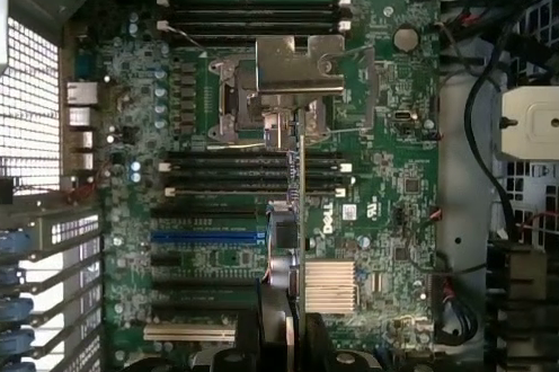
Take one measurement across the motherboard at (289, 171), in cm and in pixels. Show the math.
Physical size ≈ 28.6 cm
Edges: (97, 181), (436, 165)
Size in pixels = √((436 - 97)² + (181 - 165)²) = 339 px
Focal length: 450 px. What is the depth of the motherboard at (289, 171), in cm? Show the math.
Distance from the camera = focal length · physical size / size in pixels = 450 · 28.6 / 339 = 38.0 cm
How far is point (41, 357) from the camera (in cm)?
27.4
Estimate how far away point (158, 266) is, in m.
0.380
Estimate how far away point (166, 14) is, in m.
0.360
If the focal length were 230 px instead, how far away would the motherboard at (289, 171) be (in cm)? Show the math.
Distance from the camera = focal length · physical size / size in pixels = 230 · 28.6 / 339 = 19.4 cm
